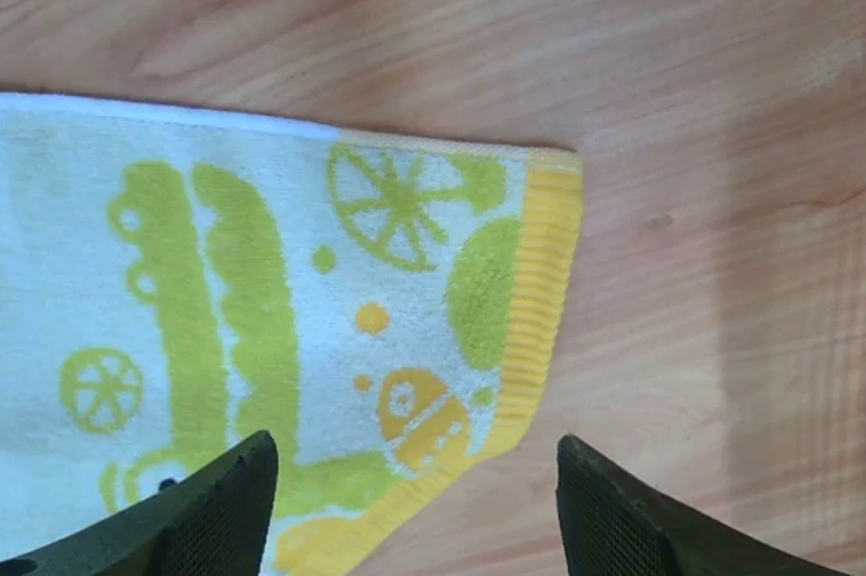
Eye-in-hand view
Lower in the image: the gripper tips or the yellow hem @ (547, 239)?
The gripper tips.
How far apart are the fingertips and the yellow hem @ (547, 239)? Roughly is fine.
Approx. 4 inches.
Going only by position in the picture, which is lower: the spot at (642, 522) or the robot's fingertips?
The spot at (642, 522).
